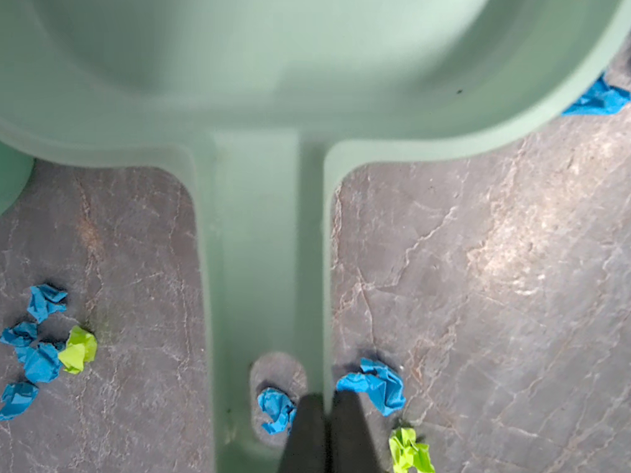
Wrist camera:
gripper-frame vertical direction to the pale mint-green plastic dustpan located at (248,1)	up
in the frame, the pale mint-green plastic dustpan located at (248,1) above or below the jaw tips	above
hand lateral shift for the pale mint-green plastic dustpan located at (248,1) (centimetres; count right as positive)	-1.6
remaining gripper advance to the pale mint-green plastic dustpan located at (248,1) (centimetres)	4.8
